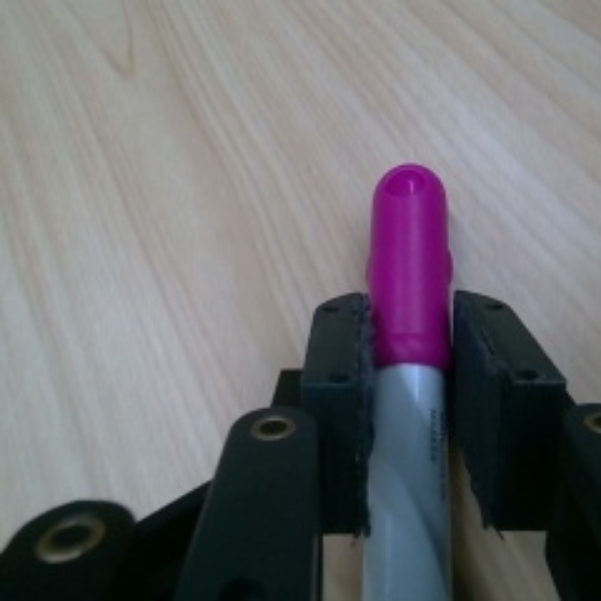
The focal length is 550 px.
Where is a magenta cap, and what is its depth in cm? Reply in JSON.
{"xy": [406, 251], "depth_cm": 9.5}
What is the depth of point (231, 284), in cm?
12.2
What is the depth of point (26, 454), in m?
0.108
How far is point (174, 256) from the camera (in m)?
0.125
